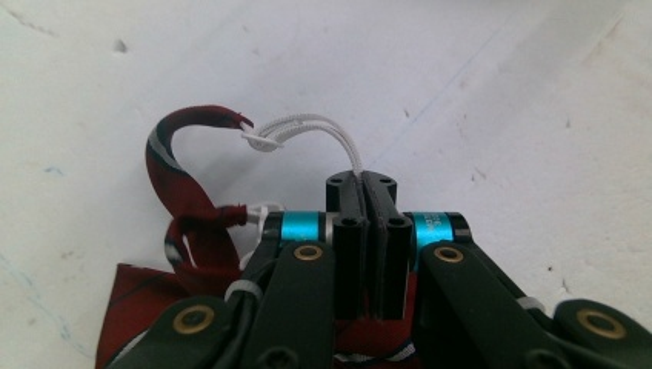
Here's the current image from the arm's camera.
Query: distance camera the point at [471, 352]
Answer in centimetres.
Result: Roughly 5.1 cm
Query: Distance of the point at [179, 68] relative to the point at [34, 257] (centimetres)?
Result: Roughly 9.5 cm
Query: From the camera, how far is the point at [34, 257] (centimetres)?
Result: Roughly 13.0 cm
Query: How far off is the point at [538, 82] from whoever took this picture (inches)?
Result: Roughly 5.8 in
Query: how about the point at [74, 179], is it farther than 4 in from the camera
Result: Yes
